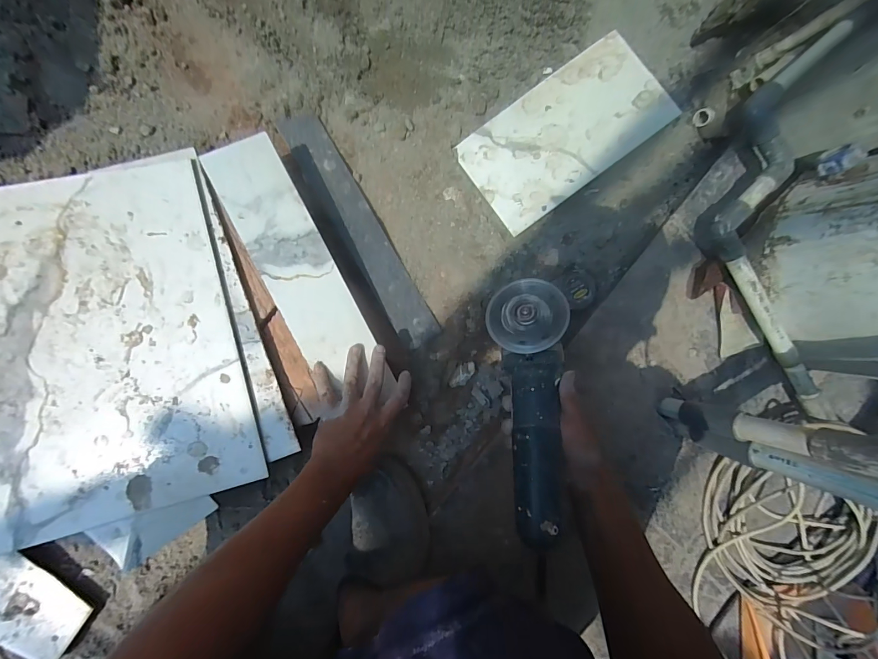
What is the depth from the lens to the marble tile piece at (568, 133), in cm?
57.9
